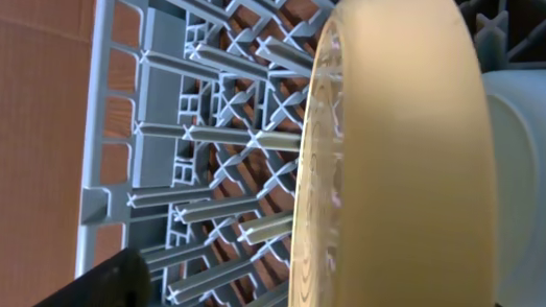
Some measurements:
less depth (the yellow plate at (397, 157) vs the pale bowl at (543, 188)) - the yellow plate
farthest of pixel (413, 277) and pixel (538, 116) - pixel (538, 116)
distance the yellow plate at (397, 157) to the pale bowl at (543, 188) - 5.4 centimeters
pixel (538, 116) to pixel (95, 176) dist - 28.5 centimeters
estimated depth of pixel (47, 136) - 41.5 centimeters
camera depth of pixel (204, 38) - 32.1 centimeters
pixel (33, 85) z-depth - 39.5 centimeters
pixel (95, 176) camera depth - 27.5 centimeters
